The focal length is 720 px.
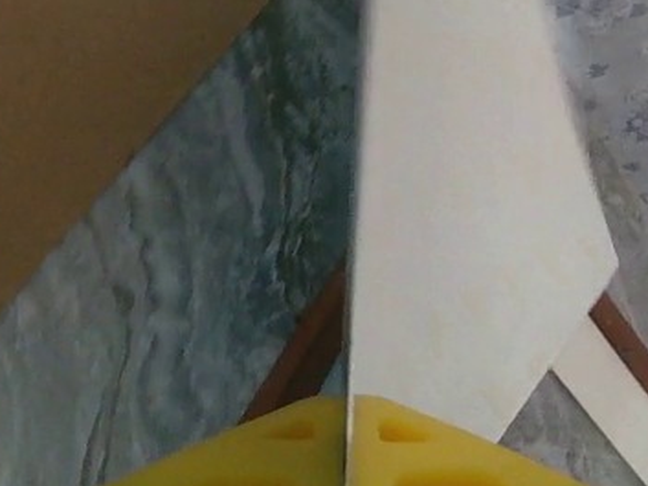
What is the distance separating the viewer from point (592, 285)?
0.447m

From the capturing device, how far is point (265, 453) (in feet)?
0.250

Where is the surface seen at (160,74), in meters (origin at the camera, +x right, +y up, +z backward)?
(-0.064, 0.066, -0.278)

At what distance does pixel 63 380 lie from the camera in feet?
0.788

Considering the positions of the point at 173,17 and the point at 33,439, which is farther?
the point at 173,17

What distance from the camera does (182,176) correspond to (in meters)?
0.279

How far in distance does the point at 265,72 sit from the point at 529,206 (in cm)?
15.8

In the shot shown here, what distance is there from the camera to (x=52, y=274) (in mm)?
242

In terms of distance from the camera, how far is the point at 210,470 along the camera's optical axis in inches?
2.90

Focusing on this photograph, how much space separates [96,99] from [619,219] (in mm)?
380

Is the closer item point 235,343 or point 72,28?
point 72,28

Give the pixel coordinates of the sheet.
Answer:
(454,129)

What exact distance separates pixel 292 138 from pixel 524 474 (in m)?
0.258

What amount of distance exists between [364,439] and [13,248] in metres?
0.188

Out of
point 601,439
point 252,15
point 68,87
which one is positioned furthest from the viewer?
point 601,439

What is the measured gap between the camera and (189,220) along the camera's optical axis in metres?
0.279

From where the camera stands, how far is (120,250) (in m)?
0.259

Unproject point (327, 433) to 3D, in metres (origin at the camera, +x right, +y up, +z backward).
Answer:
(0.000, -0.021, -0.081)
